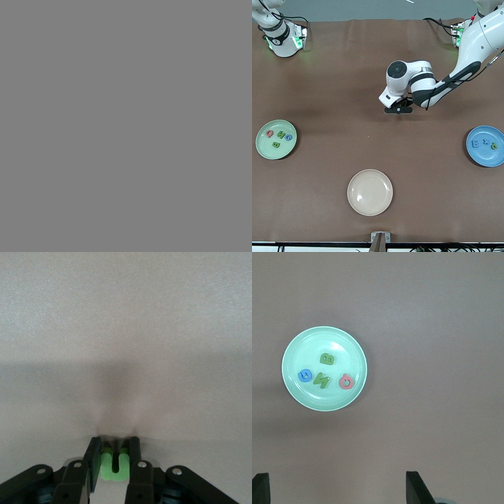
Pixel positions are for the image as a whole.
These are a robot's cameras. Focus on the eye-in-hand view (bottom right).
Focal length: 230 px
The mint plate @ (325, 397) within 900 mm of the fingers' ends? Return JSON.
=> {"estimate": true}
